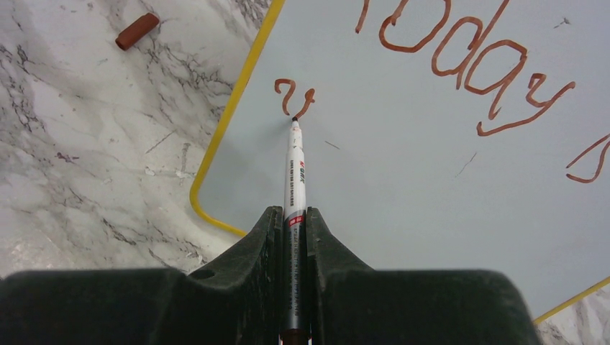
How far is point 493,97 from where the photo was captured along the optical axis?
183 millimetres

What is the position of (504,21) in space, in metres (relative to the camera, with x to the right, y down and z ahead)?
(0.104, -0.080, 0.161)

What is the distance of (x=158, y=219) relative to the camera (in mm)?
248

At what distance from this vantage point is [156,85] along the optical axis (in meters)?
0.27

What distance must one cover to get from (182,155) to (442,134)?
0.20 metres

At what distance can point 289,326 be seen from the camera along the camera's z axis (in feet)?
0.32

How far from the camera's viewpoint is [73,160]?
234 mm

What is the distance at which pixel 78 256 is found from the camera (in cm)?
22.1

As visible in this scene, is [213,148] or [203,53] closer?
[213,148]

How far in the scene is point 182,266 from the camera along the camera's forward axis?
0.810ft

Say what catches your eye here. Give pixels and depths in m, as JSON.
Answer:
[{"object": "red-brown cap", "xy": [137, 30], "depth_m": 0.269}, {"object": "small curled stroke", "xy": [290, 94], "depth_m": 0.187}, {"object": "marker", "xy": [296, 169], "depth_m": 0.152}]

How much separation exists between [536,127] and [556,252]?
12.5 centimetres

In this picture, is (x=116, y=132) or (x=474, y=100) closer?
(x=474, y=100)

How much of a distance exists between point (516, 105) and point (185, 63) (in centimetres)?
26.7

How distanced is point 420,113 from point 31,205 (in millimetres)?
272

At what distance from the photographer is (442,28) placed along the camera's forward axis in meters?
0.16

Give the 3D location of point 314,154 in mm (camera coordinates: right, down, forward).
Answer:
(5, -14, 209)

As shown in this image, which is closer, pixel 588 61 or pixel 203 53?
pixel 588 61
